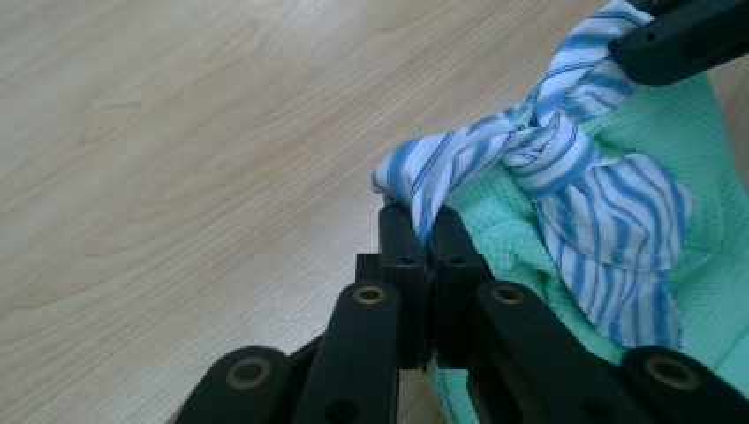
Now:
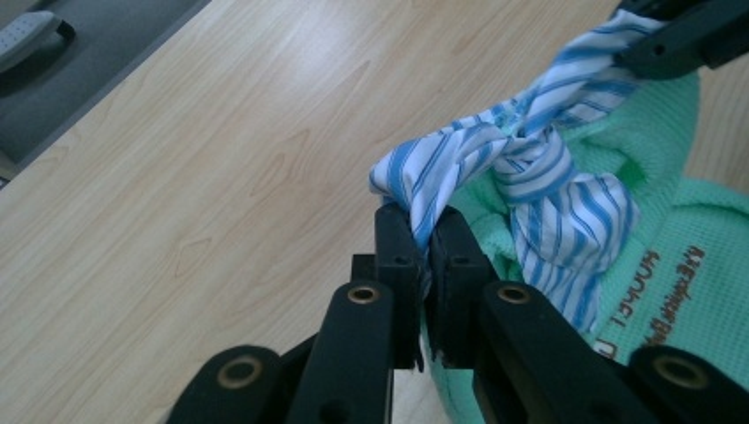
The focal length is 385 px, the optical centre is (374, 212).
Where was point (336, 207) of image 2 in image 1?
[317, 97]
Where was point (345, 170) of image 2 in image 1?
[336, 56]
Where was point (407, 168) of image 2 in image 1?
moved
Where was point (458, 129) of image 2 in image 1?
moved
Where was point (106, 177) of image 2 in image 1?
out of view
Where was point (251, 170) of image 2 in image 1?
[212, 31]
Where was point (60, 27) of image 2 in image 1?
out of view
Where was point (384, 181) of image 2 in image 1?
on the gripper
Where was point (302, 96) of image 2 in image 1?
out of view
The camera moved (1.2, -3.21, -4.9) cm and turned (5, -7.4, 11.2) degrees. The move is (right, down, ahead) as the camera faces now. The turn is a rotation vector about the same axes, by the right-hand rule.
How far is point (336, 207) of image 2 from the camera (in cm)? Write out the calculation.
Match in image 1: (317, 97)
Lens distortion: small
With the camera's turn undone = (317, 97) rotated by (-5, 7.4, -11.2) degrees = (350, 142)
Disparity in y = 142 - 207 = -65 px
Pixels from centre = 142 - 212 = -70 px
Depth = (focal length * move down - pixels from centre * move ahead) / disparity = (385 * (-3.21) - (-70) * (-4.9)) / (-65) = (-1235.85 - 343) / (-65) = -1578.85 / (-65) = 24.3 cm
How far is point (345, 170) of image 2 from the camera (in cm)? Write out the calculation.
Match in image 1: (336, 56)
Lens distortion: small
With the camera's turn undone = (336, 56) rotated by (-5, 7.4, -11.2) degrees = (361, 100)
Disparity in y = 100 - 170 = -70 px
Pixels from centre = 100 - 212 = -112 px
Depth = (focal length * move down - pixels from centre * move ahead) / disparity = (385 * (-3.21) - (-112) * (-4.9)) / (-70) = (-1235.85 - 548.8) / (-70) = -1784.65 / (-70) = 25.5 cm
